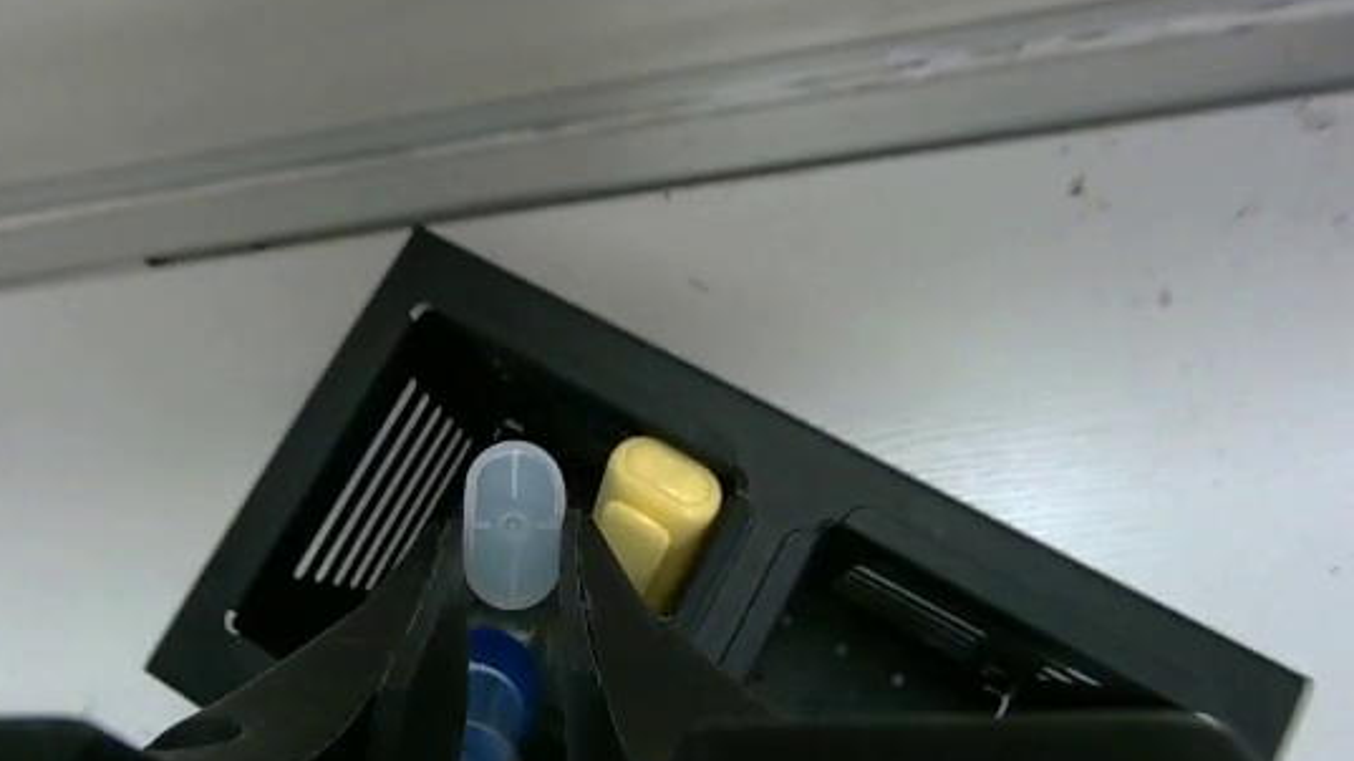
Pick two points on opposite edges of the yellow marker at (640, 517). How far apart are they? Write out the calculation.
Real size ≈ 2.1 cm
Opposite edges: (599, 498), (699, 545)
Size in the image = √((699 - 599)² + (545 - 498)²) = 110 px
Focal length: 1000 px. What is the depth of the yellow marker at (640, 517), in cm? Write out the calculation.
Distance = focal length × real size / size in the image = 1000 × 2.1 / 110 = 19.1 cm
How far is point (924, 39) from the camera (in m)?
0.361
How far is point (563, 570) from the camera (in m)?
0.131
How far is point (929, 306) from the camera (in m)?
0.324
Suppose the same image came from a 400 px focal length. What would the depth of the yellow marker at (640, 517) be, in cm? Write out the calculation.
Distance = focal length × real size / size in the image = 400 × 2.1 / 110 = 7.6 cm
